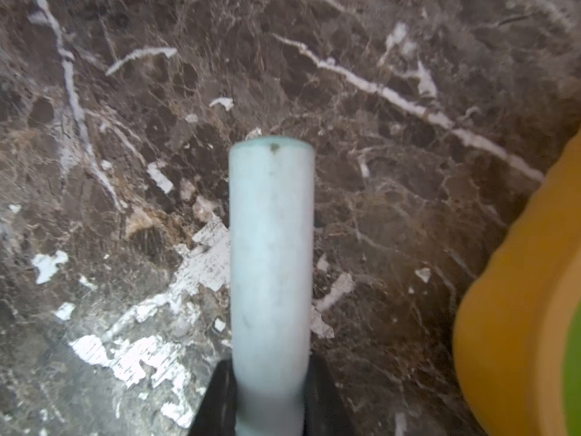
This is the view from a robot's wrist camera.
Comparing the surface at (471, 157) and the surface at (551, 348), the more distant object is the surface at (471, 157).
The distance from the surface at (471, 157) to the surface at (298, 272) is 125 millimetres.
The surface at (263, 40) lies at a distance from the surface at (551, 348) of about 169 millimetres.
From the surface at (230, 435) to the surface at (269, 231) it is 50 millimetres.
